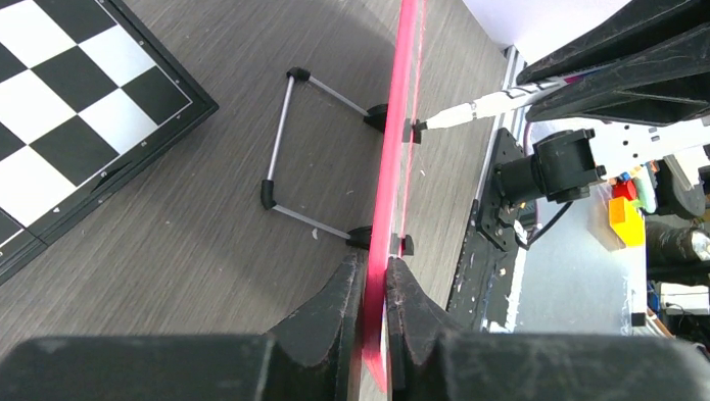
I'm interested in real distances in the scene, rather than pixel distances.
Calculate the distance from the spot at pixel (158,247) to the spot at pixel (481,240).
around 40.4 centimeters

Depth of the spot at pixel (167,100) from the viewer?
around 34.0 centimeters

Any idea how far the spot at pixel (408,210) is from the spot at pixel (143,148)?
around 28.5 centimeters

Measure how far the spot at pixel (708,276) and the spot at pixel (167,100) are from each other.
around 350.4 centimeters

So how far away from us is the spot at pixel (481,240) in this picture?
around 58.1 centimeters

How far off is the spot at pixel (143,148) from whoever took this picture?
around 32.1 centimeters

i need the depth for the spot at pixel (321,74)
around 47.0 centimeters

